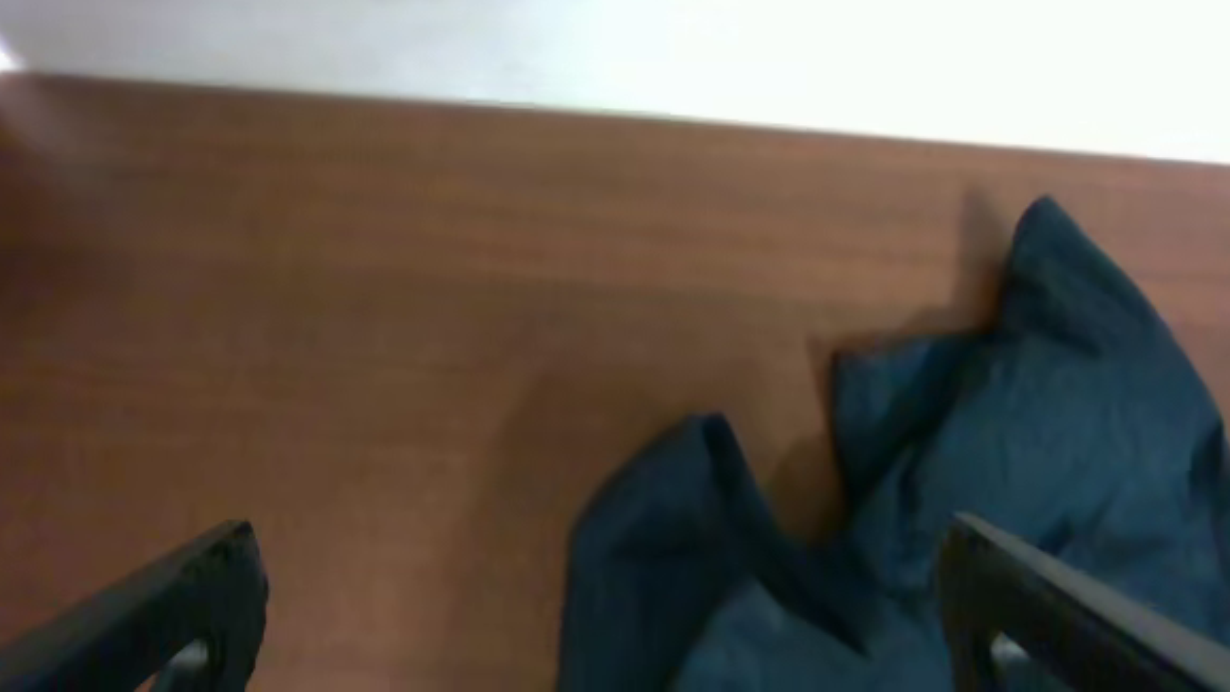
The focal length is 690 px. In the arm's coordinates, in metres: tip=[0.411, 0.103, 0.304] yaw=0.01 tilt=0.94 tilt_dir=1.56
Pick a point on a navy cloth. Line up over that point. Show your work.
Navy cloth: at (1035, 424)
Spot straight below the gripper: (577, 640)
Offset right in the picture ≈ 0.267 m
Offset up in the picture ≈ 0.118 m
Picture right, in the arm's axes = (cos(yaw), sin(yaw)) = (cos(0.01), sin(0.01)) = (1.000, 0.010)
Picture up, in the arm's axes = (-sin(yaw), cos(yaw)) = (-0.010, 1.000)
Move = offset right × picture right + offset up × picture up = 0.267 × (1.000, 0.010) + 0.118 × (-0.010, 1.000) = (0.266, 0.121) m
Goal = tip + move = (0.411, 0.103) + (0.266, 0.121) = (0.677, 0.224) m
Distance to move = √(0.266² + 0.121²) = 0.292 m
Lined up already (within 0.02 m)? 0.292 ≥ 0.02, so no
